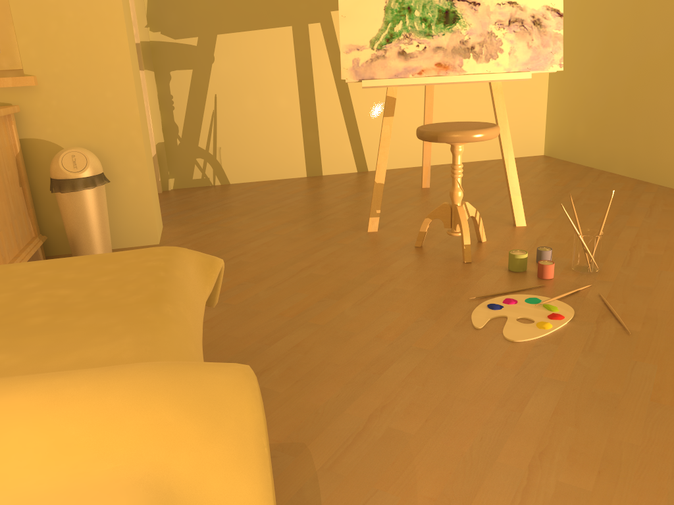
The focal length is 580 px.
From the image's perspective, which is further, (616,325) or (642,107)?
(642,107)

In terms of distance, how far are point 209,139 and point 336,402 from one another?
309cm

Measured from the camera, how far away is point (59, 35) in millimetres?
2579

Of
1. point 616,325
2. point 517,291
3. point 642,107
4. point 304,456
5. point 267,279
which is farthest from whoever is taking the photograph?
point 642,107

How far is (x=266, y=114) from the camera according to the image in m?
4.24

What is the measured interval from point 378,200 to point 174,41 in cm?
203

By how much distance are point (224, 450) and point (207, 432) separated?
3cm

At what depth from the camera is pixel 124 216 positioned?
287 cm

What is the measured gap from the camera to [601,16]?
13.0 feet

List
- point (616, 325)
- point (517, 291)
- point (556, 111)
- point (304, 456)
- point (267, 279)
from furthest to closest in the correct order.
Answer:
point (556, 111) > point (267, 279) > point (517, 291) > point (616, 325) > point (304, 456)

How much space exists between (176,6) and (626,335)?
345 centimetres

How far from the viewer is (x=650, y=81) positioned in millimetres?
3595

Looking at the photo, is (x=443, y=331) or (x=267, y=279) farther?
(x=267, y=279)

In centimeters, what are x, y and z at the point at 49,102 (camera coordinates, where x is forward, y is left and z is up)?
(265, 131, 68)

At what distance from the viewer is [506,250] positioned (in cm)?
259

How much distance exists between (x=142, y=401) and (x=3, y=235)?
199 centimetres

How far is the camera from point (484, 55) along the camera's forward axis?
2.77 metres

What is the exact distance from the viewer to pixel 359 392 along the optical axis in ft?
5.10

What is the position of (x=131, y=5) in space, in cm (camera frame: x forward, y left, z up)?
(375, 132, 159)

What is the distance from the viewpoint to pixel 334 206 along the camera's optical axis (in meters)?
3.52

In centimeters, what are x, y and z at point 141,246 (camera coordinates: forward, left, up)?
(293, 98, 3)

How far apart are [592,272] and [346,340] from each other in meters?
1.07

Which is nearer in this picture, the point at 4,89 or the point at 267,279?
the point at 267,279
